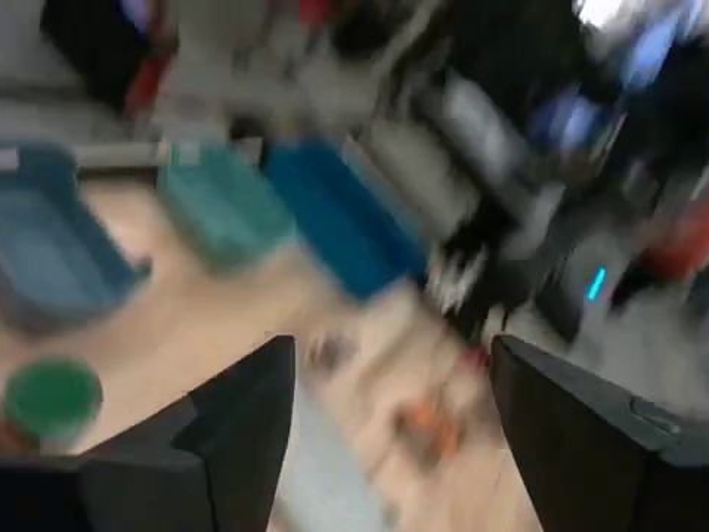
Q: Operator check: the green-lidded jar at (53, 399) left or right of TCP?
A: left
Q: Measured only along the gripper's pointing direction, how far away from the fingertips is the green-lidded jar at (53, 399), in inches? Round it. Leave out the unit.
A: 4
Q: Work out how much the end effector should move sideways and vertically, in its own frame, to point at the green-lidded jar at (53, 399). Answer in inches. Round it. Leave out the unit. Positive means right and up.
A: [-6, -3]
